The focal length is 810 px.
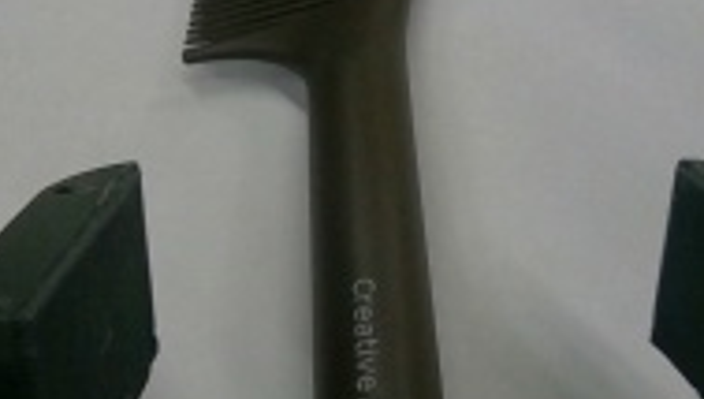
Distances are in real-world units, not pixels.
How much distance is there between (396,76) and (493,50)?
0.082 ft

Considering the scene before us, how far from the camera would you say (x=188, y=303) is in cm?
14.2

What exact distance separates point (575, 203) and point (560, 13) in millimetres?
43

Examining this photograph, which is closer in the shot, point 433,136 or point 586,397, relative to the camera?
point 586,397

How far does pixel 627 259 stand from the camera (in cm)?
13.3

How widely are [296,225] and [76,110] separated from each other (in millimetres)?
59

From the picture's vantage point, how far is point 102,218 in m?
0.086

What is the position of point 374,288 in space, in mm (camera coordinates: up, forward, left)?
(-13, 117, -3)

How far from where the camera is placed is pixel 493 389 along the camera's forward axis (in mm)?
126

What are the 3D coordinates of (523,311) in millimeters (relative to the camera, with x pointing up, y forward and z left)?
(-18, 131, -28)

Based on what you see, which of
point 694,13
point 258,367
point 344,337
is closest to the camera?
point 344,337

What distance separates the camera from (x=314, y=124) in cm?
14.2

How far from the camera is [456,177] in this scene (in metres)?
0.147

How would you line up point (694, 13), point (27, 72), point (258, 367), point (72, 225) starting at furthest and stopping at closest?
point (27, 72), point (694, 13), point (258, 367), point (72, 225)

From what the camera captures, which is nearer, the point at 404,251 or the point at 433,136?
the point at 404,251

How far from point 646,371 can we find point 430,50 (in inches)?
2.93

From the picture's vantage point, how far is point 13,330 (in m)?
0.066

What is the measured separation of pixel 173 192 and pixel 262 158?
0.72 inches

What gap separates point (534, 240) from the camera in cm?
13.7

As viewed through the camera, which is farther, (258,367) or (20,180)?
(20,180)

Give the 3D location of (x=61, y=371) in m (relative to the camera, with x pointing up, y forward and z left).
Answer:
(-0.016, 0.073, 0.026)

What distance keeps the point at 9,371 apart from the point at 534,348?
0.084 metres

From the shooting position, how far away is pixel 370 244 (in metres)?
0.122
